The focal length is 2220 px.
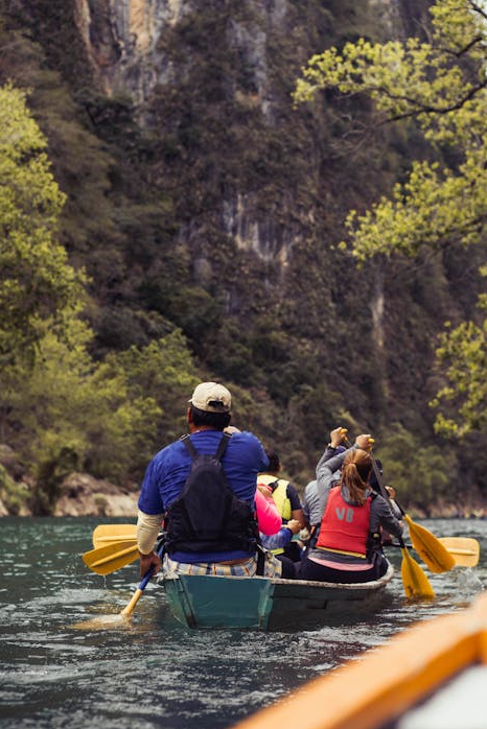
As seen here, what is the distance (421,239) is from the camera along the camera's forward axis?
30.3 metres

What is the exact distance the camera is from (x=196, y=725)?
9.03m

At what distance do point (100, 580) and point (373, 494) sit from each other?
6.98 m

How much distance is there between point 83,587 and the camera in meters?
22.2

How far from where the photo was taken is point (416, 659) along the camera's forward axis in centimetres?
350

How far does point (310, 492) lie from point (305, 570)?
2.39 metres

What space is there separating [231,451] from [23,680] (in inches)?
140

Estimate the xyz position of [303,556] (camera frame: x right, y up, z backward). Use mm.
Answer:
(493, -1573, -18193)

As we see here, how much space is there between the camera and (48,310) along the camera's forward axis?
2335 inches

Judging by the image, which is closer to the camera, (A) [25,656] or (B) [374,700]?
(B) [374,700]

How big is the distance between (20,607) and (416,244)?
13.5 metres

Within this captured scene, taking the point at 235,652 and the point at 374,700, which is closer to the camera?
the point at 374,700

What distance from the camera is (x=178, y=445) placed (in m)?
14.5

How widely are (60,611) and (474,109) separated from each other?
61.7 ft

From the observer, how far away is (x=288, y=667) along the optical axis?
1223 centimetres

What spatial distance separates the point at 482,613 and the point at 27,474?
7261 centimetres

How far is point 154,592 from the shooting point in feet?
73.6

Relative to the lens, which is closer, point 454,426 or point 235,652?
point 235,652

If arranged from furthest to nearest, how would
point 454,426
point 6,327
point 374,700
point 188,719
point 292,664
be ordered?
point 6,327 → point 454,426 → point 292,664 → point 188,719 → point 374,700

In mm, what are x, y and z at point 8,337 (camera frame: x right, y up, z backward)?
(-5274, 599, -49840)

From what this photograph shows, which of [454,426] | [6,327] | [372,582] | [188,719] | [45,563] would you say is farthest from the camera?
[6,327]

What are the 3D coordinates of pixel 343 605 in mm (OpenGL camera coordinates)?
(774, -1869, -17210)

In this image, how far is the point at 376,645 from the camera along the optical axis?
14233 mm
